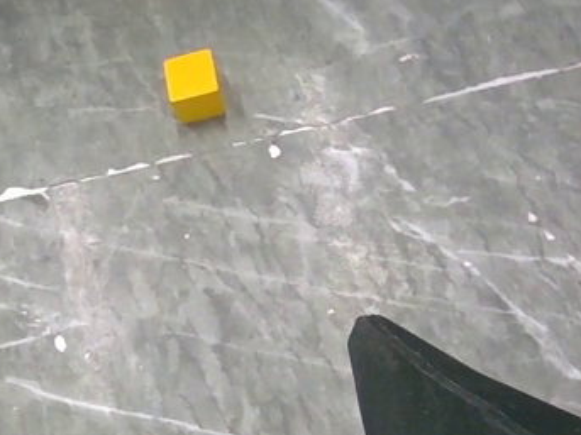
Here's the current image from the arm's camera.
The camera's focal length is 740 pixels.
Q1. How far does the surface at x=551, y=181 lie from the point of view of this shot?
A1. ~35.7 centimetres.

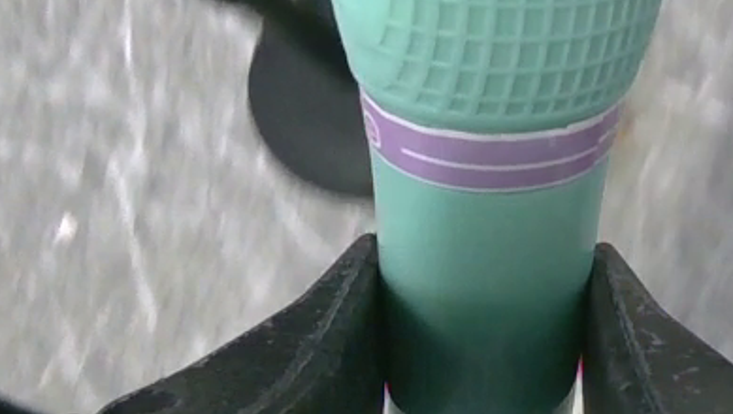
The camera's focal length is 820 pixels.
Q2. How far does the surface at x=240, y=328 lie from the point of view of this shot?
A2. ~37.7 centimetres.

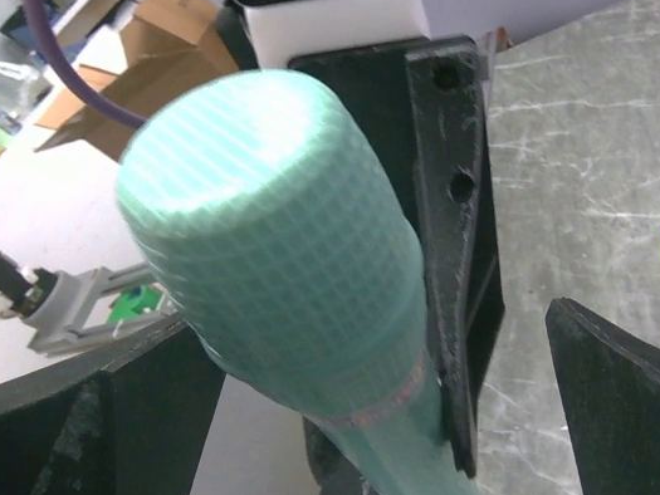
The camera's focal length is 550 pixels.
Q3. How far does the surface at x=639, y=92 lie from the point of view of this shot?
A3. ~50.4 centimetres.

